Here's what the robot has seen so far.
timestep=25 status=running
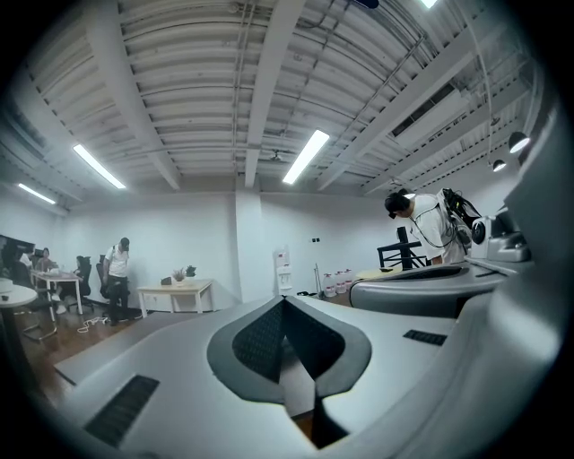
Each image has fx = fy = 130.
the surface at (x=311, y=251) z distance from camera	3.35 m
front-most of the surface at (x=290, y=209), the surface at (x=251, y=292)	the surface at (x=251, y=292)
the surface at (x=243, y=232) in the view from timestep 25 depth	2.74 m
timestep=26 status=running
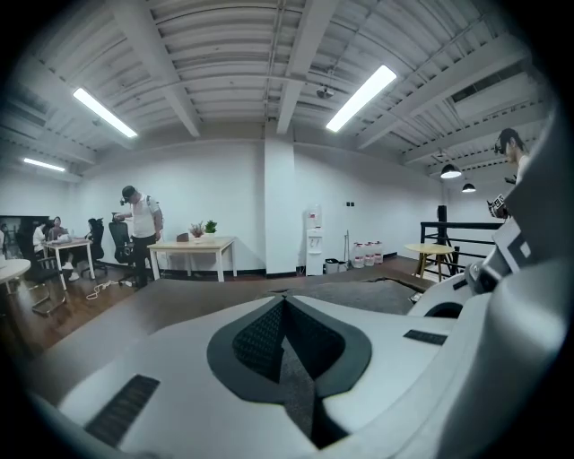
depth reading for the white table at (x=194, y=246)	1.42 m
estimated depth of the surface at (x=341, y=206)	2.89 m
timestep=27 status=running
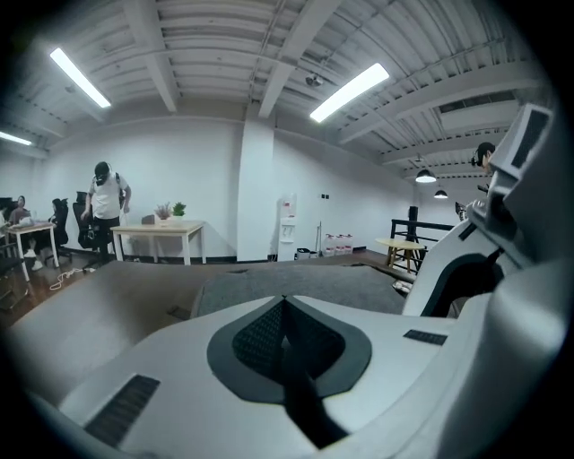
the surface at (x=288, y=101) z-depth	2.04 m
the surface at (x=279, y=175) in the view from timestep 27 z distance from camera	2.62 m
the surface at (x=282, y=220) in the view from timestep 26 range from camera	2.42 m
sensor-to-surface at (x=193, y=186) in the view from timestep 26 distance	2.27 m
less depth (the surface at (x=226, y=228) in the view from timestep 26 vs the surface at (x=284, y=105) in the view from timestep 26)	the surface at (x=284, y=105) in the view from timestep 26
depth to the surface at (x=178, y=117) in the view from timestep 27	1.67 m
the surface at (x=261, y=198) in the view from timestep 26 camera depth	2.55 m
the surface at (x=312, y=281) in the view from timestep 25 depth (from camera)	3.17 m
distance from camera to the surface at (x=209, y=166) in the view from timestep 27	2.10 m
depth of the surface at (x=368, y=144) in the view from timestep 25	2.04 m
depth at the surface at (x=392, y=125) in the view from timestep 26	1.78 m
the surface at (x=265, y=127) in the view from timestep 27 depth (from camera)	2.17 m
